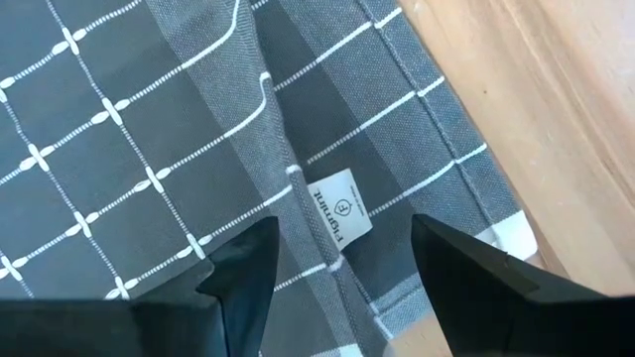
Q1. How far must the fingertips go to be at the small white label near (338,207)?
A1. 17 millimeters.

